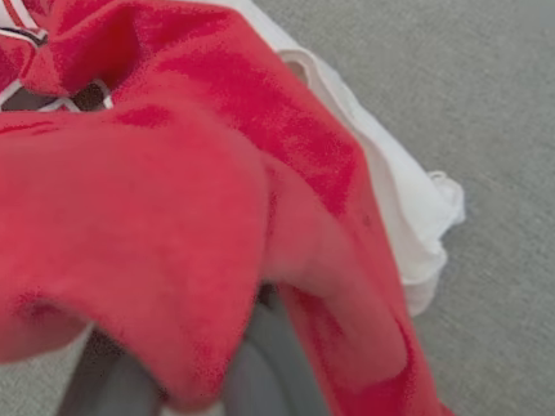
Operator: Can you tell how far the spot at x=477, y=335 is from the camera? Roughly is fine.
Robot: about 253 mm
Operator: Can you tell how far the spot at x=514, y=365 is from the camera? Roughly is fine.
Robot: about 251 mm
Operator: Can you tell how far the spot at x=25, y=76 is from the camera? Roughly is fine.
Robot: about 226 mm
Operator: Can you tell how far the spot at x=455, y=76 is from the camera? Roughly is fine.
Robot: about 301 mm
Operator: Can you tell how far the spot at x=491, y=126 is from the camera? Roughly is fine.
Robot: about 292 mm
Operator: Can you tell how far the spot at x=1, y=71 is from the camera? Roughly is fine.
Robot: about 230 mm
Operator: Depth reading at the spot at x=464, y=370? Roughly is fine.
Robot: about 247 mm
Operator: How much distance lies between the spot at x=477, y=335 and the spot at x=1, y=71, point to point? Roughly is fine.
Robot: about 209 mm
